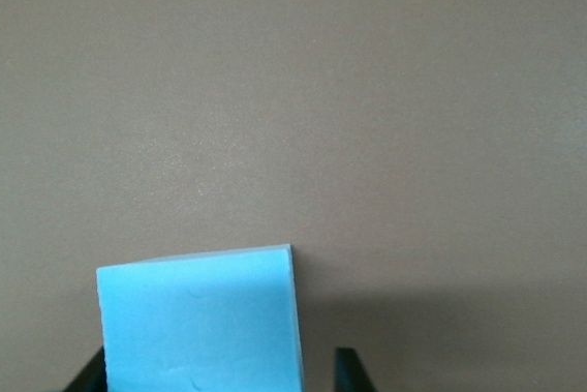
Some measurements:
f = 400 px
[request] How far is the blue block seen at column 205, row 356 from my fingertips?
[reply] 48 millimeters away.
